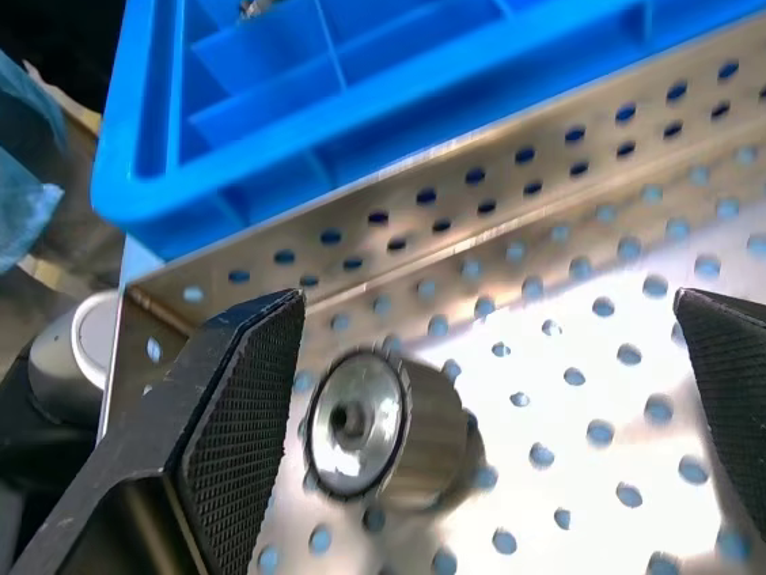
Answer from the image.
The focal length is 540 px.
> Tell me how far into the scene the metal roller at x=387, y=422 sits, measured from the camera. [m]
0.110 m or so.
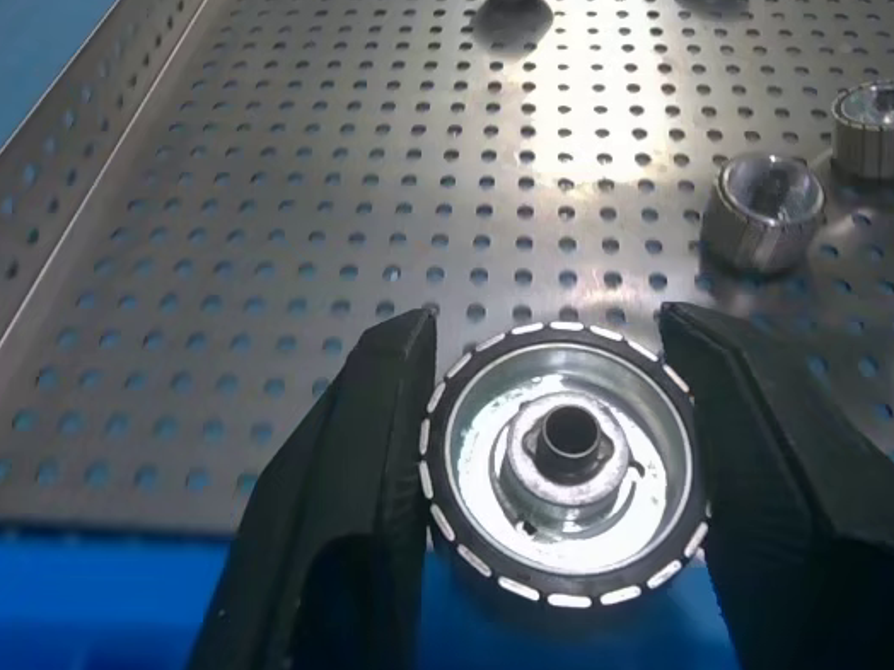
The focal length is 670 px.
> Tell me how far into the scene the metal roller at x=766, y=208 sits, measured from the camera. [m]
0.232 m or so.
